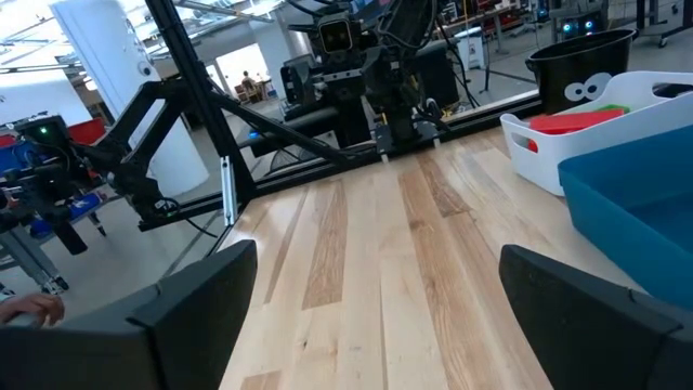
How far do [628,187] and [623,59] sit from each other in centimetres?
30.6

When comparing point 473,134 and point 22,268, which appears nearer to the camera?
point 473,134

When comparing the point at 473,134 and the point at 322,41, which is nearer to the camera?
the point at 322,41

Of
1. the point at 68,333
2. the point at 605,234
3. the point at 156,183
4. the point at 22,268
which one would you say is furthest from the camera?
the point at 22,268

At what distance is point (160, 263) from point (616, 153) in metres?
3.063

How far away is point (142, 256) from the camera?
305.1 cm

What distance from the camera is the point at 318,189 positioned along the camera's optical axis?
704 millimetres

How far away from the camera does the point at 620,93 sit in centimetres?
48.5

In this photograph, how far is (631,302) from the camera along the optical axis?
68 millimetres

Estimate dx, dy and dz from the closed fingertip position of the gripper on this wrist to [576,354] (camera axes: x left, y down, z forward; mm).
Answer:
(-40, 16, -33)

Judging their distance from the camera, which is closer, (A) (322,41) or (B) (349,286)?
(B) (349,286)

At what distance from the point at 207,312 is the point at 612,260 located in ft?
1.127

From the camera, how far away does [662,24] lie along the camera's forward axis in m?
3.785

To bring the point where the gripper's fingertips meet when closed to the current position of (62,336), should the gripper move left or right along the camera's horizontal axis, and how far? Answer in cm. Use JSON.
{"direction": "left", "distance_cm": 4.5}

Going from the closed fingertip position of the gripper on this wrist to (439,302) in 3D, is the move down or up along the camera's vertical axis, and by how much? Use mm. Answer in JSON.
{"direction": "down", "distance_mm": 80}

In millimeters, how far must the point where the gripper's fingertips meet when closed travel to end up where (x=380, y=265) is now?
306

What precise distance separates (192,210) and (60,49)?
4568mm

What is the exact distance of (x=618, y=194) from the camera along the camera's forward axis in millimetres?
353

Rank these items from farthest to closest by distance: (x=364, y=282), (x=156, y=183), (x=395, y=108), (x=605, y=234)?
(x=156, y=183) > (x=395, y=108) > (x=364, y=282) > (x=605, y=234)

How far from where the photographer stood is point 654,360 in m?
0.059

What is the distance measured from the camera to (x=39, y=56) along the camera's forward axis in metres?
3.855

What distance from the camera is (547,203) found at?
0.411 metres

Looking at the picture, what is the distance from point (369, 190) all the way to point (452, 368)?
1.253 ft

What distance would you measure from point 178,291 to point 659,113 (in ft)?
1.560

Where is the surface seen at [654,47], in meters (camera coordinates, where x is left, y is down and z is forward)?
(-3.050, -1.484, 3.479)

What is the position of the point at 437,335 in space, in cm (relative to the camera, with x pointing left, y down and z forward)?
(-7.6, 11.5, 29.4)

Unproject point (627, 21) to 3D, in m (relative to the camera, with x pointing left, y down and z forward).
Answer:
(-3.189, -1.997, 3.985)
